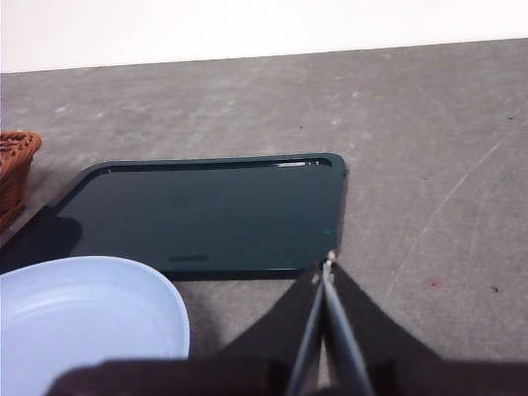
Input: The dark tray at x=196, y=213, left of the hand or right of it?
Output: left
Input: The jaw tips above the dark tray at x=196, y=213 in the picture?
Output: no
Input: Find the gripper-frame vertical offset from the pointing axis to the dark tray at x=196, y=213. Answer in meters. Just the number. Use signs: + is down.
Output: 0.081
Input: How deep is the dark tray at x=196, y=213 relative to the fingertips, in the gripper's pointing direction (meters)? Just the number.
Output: 0.229
